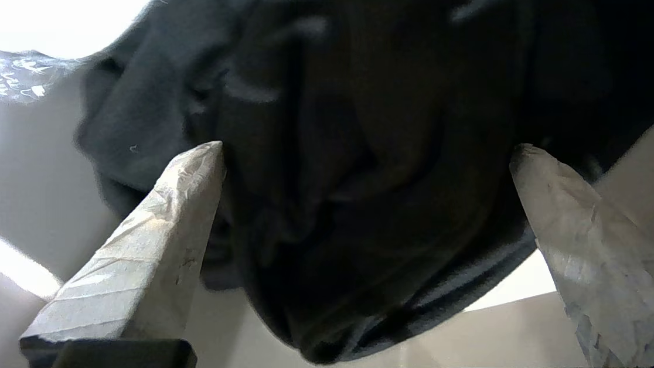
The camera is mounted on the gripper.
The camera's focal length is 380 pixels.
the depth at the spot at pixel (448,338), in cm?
About 33.0 cm from the camera.
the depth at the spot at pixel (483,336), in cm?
About 31.2 cm from the camera.
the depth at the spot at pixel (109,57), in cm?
About 13.0 cm from the camera.
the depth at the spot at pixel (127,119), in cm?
About 12.4 cm from the camera.
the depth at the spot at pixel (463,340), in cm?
About 32.1 cm from the camera.
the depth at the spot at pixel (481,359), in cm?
About 30.1 cm from the camera.
